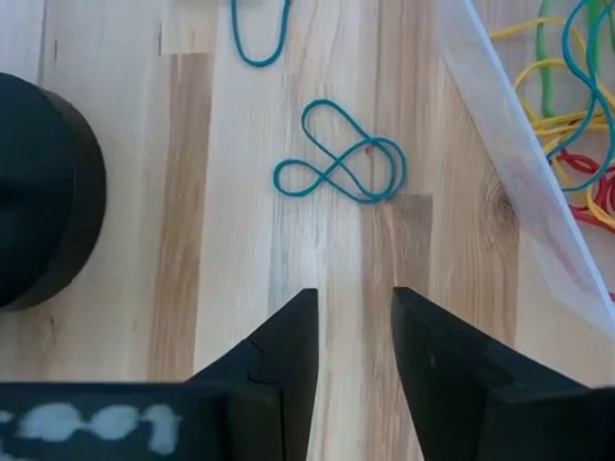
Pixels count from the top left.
I want to know how far the spot at [7, 375] is from the camera. [cm] Answer in JSON.
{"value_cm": 27.6}
How far from the camera would you say the spot at [158, 314] is, in cm? Answer in JSON.
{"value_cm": 25.3}
Which is more close to camera, the spot at [456, 90] or the spot at [94, 305]? Answer in JSON.
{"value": "spot at [456, 90]"}
Give me the range from the camera to the spot at [441, 178]. [cm] Answer in JSON.
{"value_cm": 21.7}
